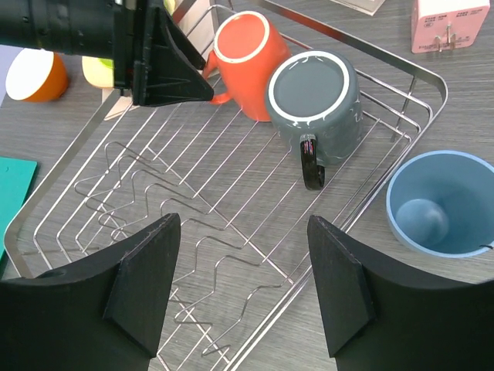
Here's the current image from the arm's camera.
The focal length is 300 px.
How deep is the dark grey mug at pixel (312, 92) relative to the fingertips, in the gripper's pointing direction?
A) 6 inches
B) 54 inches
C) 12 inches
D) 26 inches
A
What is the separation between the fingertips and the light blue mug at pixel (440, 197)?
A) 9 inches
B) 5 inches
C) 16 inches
A
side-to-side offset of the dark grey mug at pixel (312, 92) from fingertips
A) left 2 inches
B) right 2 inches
B
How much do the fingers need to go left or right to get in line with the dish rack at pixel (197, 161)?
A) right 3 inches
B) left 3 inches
B
